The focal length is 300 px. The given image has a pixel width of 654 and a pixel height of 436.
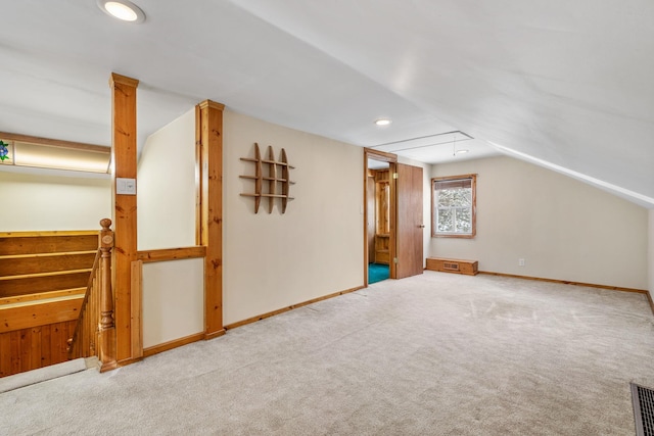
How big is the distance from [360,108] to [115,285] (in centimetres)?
256

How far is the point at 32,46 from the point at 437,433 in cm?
324

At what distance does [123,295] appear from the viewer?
2289mm

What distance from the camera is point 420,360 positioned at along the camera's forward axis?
2.31 m

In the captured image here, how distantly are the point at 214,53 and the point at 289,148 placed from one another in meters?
1.64

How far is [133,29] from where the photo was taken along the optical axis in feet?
5.61

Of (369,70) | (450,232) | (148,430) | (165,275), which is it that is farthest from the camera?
(450,232)

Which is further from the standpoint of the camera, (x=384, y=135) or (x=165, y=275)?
(x=384, y=135)

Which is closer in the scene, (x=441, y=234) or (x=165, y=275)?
(x=165, y=275)

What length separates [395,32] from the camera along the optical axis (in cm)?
112

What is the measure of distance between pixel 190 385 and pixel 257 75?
2.22 metres

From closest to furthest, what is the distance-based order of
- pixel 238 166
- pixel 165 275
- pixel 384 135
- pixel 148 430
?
1. pixel 148 430
2. pixel 165 275
3. pixel 238 166
4. pixel 384 135

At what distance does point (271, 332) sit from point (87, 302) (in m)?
2.11

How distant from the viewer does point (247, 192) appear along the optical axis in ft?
10.4

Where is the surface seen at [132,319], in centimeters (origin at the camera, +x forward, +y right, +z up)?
(233, -149, -78)

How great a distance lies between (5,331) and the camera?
338 cm

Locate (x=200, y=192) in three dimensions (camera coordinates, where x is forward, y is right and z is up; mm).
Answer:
(2836, -1179, 239)

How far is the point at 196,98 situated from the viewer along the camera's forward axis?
2.74 meters

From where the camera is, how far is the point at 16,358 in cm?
345

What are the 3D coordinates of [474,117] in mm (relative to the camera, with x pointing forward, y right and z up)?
(2268, 1103, 748)

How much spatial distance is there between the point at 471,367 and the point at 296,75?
250 centimetres

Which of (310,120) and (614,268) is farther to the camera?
(614,268)

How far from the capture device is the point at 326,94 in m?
2.61
